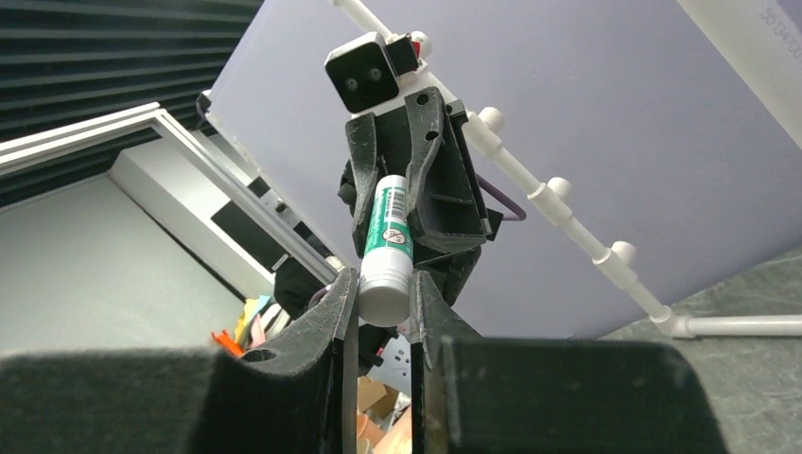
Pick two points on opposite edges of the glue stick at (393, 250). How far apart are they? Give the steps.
Actual size ≈ 1.8 cm
Edge pixels: (365, 249), (411, 252)
Size in the image = √((411 − 365)² + (252 − 249)²) = 46 px
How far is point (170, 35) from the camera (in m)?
2.985
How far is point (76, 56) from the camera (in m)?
2.535
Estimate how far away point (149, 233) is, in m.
3.660
